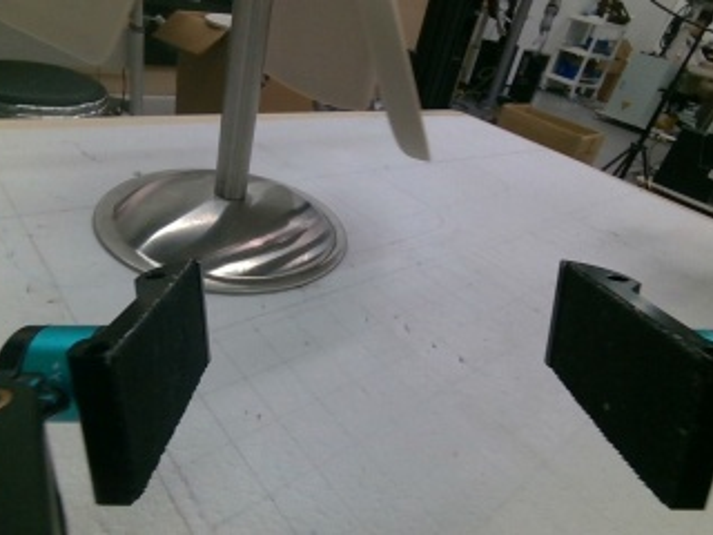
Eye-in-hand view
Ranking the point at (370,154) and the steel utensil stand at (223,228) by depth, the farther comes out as the point at (370,154).
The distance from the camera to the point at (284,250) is 27 cm.
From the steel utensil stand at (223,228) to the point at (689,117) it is 442 cm.
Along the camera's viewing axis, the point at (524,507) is 18 cm out.
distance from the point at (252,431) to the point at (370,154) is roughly 34 cm
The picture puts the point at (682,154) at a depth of 280 cm.
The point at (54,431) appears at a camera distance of 16 cm.
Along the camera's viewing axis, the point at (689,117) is 371 cm out.
